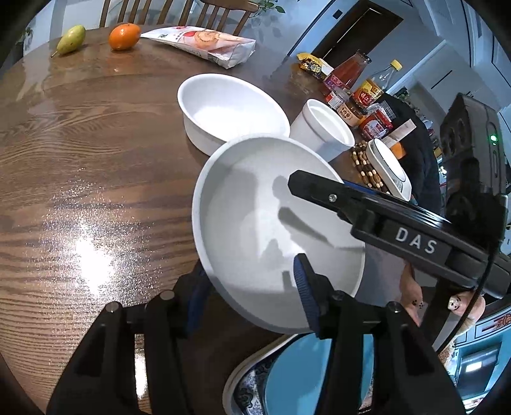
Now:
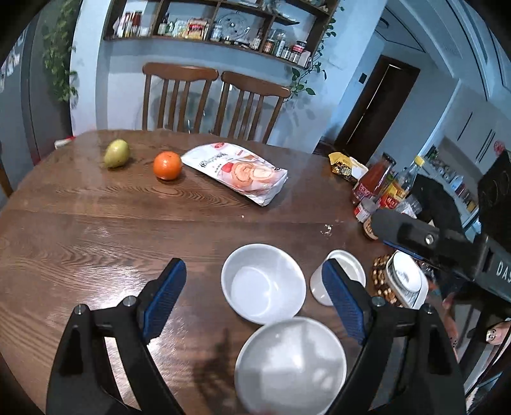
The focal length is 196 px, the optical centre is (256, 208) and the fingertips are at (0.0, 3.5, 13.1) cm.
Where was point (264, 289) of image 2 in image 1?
[235, 121]
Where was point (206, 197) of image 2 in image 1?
[165, 59]
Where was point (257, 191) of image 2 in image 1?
[222, 49]
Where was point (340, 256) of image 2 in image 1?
[318, 109]
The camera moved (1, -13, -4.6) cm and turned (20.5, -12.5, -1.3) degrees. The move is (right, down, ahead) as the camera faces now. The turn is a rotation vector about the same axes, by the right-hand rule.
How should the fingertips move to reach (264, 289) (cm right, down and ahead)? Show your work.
In image 1: (235, 121)
Lens distortion: too large to triangulate
Estimated depth ≈ 27.3 cm
Right of the camera ≈ 1.2 cm
Down from the camera ≈ 12.1 cm
Offset = (right, down, depth) - fingertips = (1.2, 12.1, 27.3) - (0.0, 3.5, 13.1) = (1.2, 8.6, 14.2) cm
Between the fingers? no
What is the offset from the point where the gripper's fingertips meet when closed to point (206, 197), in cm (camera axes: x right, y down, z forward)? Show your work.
In image 1: (165, 59)
Lens distortion: too large to triangulate
Estimated depth ≈ 37.3 cm
Right of the camera ≈ -9.7 cm
Down from the camera ≈ -2.1 cm
Offset = (right, down, depth) - fingertips = (-9.7, -2.1, 37.3) - (0.0, 3.5, 13.1) = (-9.7, -5.6, 24.2) cm
Between the fingers? no
